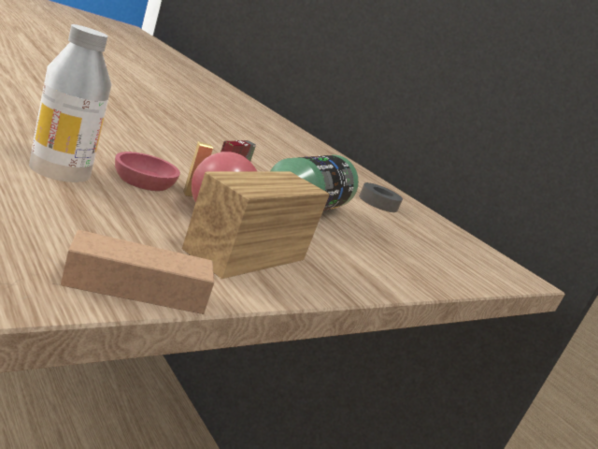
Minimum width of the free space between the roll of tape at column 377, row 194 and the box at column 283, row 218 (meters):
0.278 m
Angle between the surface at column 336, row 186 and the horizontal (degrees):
69 degrees
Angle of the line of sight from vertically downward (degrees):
71 degrees
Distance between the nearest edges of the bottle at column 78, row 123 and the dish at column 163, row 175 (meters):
0.022 m
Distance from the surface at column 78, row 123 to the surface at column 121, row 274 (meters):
0.190 m
